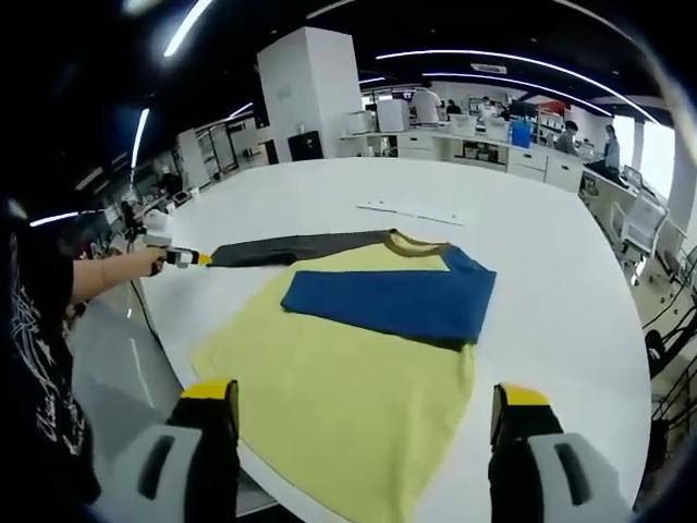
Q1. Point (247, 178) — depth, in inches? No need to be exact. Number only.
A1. 52

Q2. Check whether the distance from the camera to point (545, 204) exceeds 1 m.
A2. No

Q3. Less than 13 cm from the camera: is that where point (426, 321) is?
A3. No

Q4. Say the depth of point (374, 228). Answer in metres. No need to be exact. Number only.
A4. 0.50

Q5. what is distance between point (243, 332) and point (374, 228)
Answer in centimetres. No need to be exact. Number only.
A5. 34

